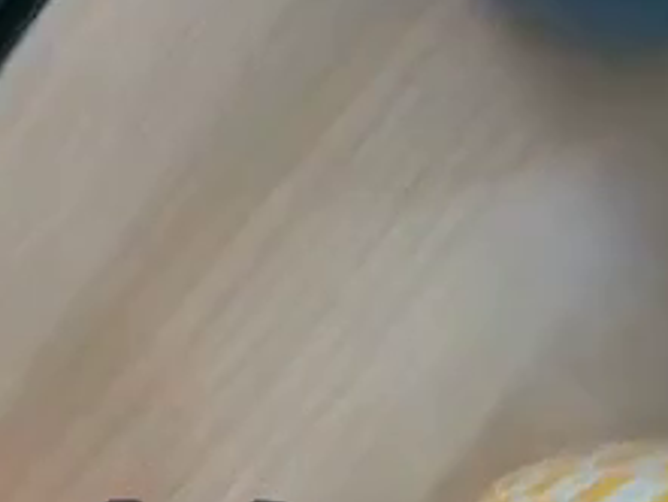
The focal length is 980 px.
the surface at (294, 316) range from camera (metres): 0.204
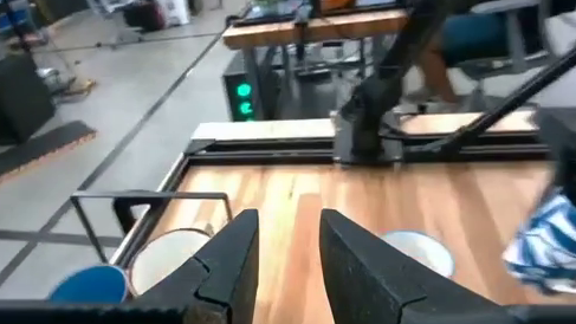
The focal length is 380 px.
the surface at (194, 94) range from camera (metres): 3.596
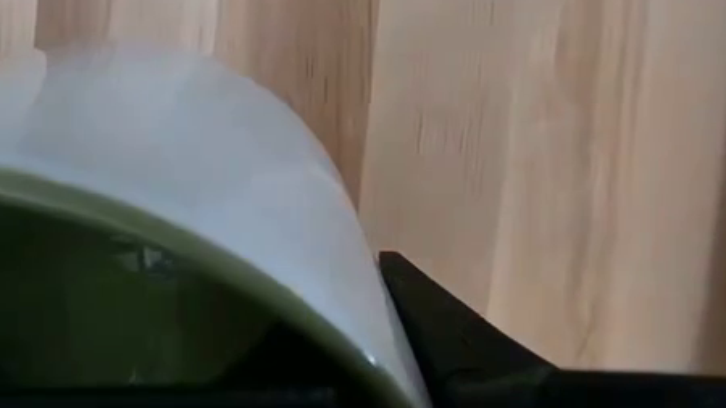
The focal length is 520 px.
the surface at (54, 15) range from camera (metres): 0.121
